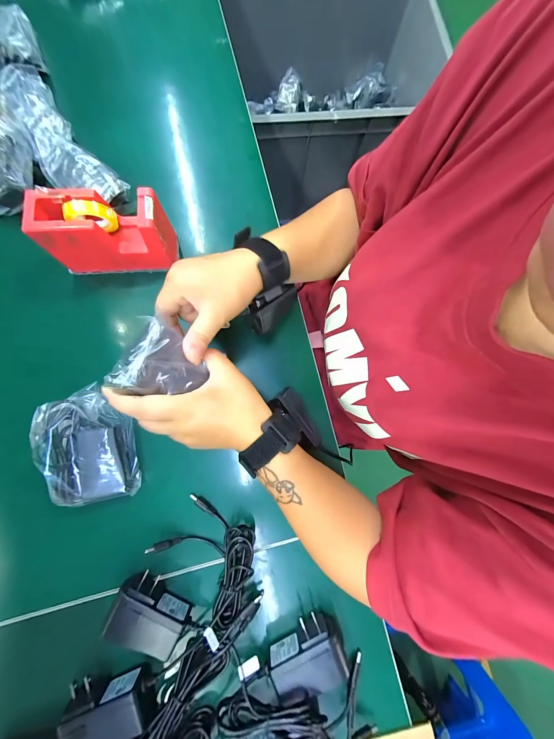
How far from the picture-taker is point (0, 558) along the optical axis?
29.0 cm

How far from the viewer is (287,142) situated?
0.55m

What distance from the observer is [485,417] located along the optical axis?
15.7 centimetres

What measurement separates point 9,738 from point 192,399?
0.36 metres

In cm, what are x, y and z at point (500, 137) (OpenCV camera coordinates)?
(12.2, -12.6, 14.1)

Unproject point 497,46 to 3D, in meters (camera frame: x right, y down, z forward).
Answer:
(0.119, -0.175, 0.140)

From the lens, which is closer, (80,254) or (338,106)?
(80,254)

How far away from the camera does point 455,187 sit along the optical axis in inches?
6.39

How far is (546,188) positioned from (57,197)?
0.39 metres

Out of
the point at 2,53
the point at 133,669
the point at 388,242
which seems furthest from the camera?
the point at 2,53

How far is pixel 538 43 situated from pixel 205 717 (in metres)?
0.54

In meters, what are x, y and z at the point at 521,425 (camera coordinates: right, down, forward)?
(0.135, 0.031, 0.142)

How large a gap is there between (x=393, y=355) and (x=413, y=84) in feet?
3.08

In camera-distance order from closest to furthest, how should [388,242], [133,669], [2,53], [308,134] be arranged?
[388,242]
[133,669]
[2,53]
[308,134]

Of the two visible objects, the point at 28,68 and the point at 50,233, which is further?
the point at 28,68

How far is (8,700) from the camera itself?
9.95 inches

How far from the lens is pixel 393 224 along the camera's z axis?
7.98 inches

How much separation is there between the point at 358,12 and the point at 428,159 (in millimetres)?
996

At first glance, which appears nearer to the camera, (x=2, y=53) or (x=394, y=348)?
(x=394, y=348)

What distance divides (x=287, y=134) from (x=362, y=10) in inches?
22.43

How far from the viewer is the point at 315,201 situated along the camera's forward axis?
750 mm

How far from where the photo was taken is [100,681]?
249 millimetres

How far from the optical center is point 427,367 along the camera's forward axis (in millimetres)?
196
